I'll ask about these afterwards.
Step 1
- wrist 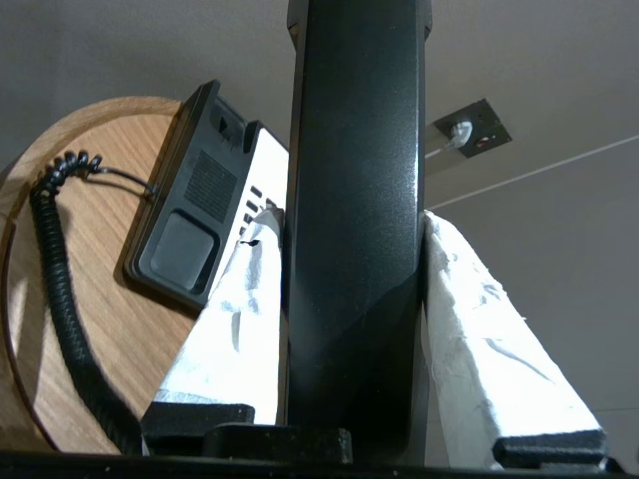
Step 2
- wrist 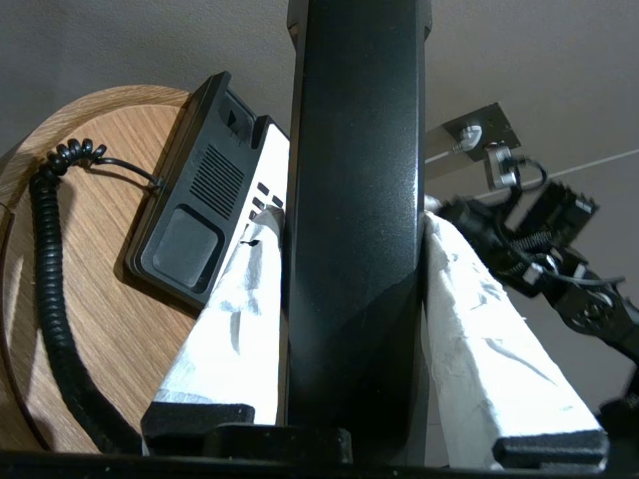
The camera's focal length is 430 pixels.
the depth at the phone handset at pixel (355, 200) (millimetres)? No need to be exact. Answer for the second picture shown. 102 mm.
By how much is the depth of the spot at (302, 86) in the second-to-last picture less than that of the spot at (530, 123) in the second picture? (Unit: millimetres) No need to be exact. 609 mm.
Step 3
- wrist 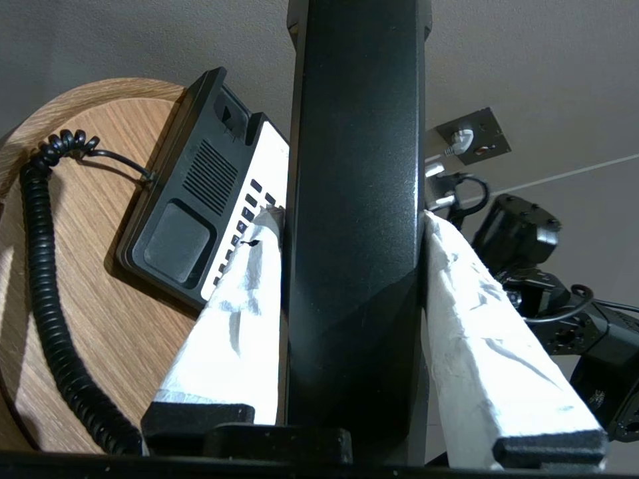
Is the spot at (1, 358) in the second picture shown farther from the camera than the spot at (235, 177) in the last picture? No.
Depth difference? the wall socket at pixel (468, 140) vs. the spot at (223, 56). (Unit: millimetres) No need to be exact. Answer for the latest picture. 216 mm.
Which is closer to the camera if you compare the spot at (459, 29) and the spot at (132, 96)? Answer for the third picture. The spot at (132, 96).
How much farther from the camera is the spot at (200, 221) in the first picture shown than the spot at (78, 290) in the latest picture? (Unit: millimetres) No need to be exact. 76 mm.
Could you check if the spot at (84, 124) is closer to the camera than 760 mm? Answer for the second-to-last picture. Yes.
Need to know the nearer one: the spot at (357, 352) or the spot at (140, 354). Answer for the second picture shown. The spot at (357, 352).
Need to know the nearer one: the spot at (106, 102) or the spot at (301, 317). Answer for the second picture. The spot at (301, 317).
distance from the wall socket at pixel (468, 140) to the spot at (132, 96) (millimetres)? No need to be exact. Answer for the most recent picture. 531 mm.
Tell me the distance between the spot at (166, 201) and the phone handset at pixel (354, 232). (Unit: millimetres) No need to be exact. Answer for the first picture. 293 mm.
